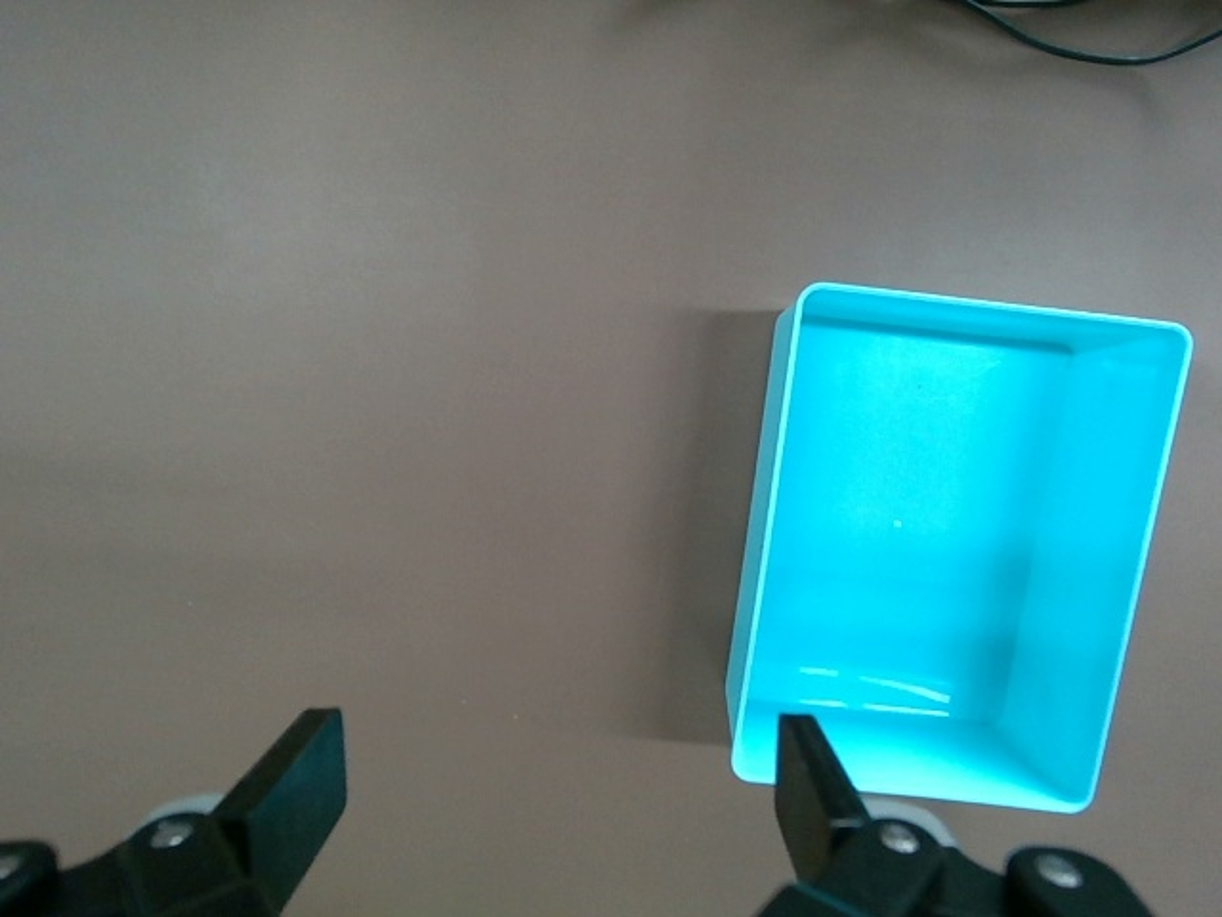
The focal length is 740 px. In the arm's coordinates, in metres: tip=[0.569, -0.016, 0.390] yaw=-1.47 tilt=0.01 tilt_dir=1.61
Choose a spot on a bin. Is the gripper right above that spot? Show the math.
Bin: pixel (1125, 574)
Where the gripper would land: (603, 480)
Offset right in the picture ≈ 0.318 m
Offset up in the picture ≈ -0.044 m
Picture right, in the arm's axes = (cos(yaw), sin(yaw)) = (cos(-1.47), sin(-1.47)) = (0.101, -0.995)
Picture up, in the arm's axes = (-sin(yaw), cos(yaw)) = (0.995, 0.101)
Move = offset right × picture right + offset up × picture up = 0.318 × (0.101, -0.995) + (-0.044) × (0.995, 0.101) = (-0.012, -0.321) m
Target = tip + move = (0.569, -0.016) + (-0.012, -0.321) = (0.557, -0.337) m
Length of the move = √((-0.012)² + (-0.321)²) = 0.321 m
Lined up (within 0.02 m)? 0.321 ≥ 0.02, so no
